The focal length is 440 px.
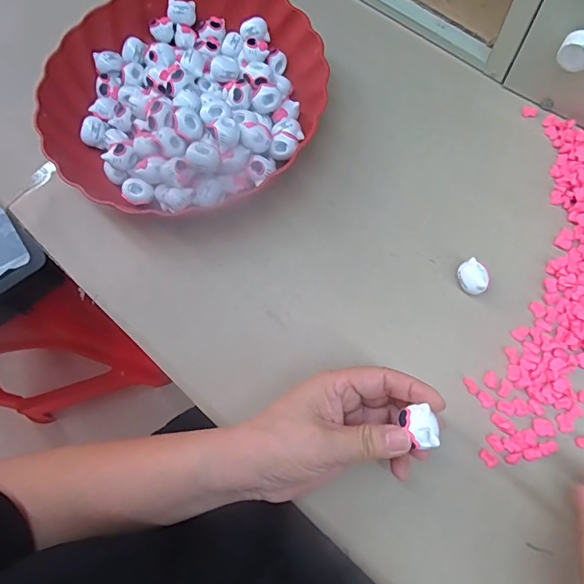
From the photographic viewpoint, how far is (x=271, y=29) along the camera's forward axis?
412mm

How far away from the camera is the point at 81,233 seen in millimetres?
382

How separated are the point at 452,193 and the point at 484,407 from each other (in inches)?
6.99

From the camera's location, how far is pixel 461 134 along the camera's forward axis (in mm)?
388

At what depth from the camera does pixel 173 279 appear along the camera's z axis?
1.212 feet

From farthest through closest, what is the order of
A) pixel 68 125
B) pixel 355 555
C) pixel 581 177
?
pixel 68 125 → pixel 581 177 → pixel 355 555

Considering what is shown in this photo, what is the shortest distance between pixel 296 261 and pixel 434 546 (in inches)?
8.79

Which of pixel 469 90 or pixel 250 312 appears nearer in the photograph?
pixel 250 312

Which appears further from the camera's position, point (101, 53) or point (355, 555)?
point (101, 53)

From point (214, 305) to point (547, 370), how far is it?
25.6cm

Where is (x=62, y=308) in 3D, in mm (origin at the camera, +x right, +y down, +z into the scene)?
(-384, 27, 739)

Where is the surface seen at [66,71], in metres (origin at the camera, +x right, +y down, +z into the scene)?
(-0.203, -0.199, 0.391)

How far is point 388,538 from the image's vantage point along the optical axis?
297 millimetres

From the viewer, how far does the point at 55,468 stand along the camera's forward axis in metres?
0.284

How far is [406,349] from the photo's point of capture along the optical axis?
13.16 inches

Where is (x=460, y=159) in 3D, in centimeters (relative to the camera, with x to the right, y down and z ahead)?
(14.9, -11.8, 38.1)

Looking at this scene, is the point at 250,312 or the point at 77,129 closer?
the point at 250,312

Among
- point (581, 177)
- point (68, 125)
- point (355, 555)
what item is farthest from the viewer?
point (68, 125)

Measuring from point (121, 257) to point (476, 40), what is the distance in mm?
383

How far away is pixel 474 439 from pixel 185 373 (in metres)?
0.217

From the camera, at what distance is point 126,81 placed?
1.349 feet

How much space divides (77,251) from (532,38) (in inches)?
16.42

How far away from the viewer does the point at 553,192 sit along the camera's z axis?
358mm
